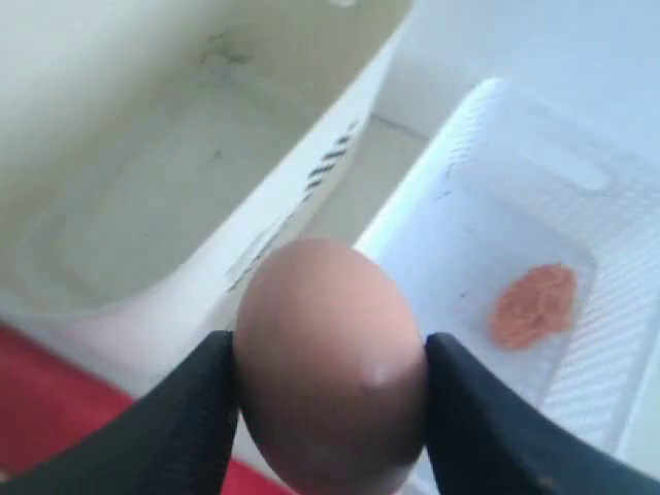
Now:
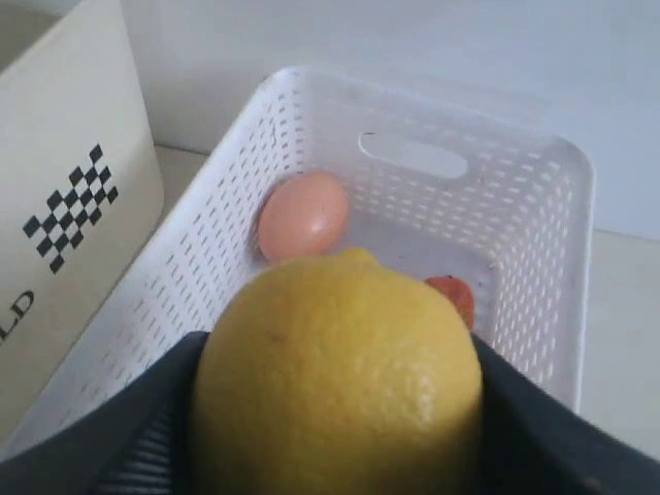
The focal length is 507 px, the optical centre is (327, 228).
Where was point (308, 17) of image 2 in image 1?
[516, 47]
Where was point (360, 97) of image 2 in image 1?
[538, 115]
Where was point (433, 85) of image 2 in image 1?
[595, 116]
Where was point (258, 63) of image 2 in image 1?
[459, 69]
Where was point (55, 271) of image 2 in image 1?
[308, 199]
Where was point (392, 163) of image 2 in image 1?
[543, 167]
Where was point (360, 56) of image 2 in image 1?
[545, 83]
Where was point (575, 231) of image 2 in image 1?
out of view
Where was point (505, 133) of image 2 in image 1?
[646, 168]
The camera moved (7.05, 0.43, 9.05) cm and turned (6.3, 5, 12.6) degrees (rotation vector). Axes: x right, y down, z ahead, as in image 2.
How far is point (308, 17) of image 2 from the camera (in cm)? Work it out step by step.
Same point in image 1: (516, 47)
Lens distortion: small
Without the rotation = (516, 47) rotated by (-6.3, -5, -12.6) degrees = (427, 81)
Parallax in x = 427 - 308 = 119 px
Pixels from centre = 427 - 327 = 100 px
Depth = (focal length · move right - pixels from centre · move ahead) / parallax = (507 · 7.05 - 100 · 9.05) / 119 = (3574.35 - 905) / 119 = 2669.35 / 119 = 22.4 cm
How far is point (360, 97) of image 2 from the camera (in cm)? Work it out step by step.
Same point in image 1: (538, 115)
Lens distortion: small
Without the rotation = (538, 115) rotated by (-6.3, -5, -12.6) degrees = (462, 138)
Parallax in x = 462 - 360 = 102 px
Pixels from centre = 462 - 327 = 135 px
Depth = (focal length · move right - pixels from centre · move ahead) / parallax = (507 · 7.05 - 135 · 9.05) / 102 = (3574.35 - 1221.75) / 102 = 2352.6 / 102 = 23.1 cm
